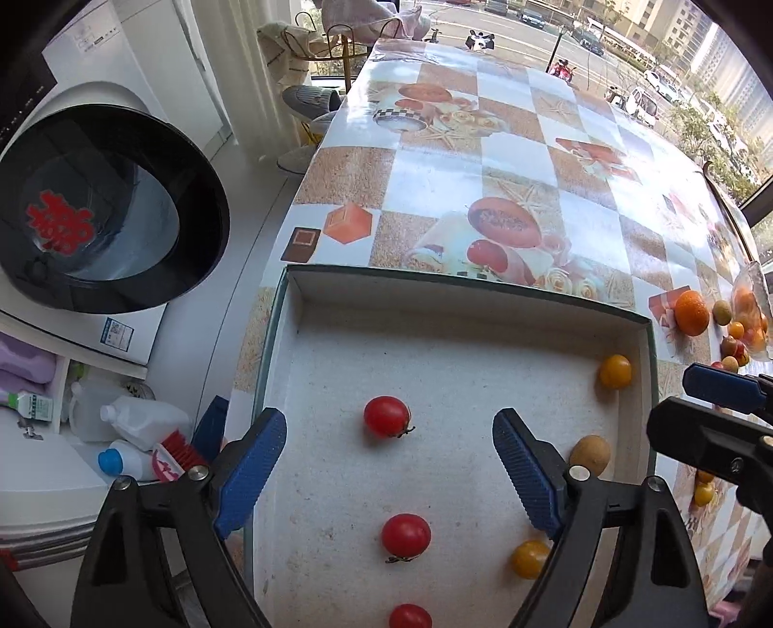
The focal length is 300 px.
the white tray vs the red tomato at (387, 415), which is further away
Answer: The white tray.
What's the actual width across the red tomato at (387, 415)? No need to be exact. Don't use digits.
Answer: Two centimetres.
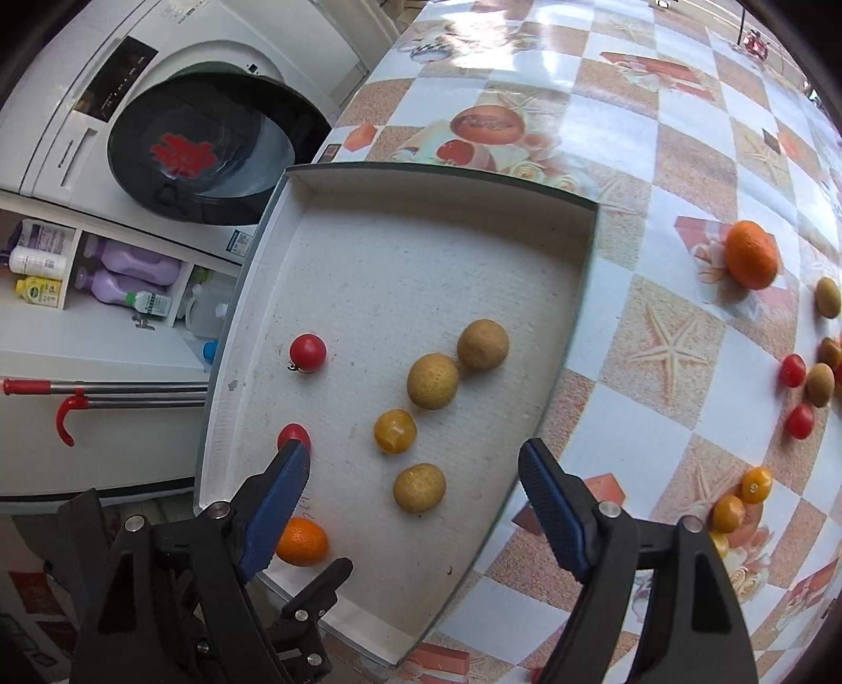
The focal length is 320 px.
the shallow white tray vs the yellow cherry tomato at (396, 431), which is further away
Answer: The shallow white tray.
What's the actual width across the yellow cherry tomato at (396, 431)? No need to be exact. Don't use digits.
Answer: Two centimetres.
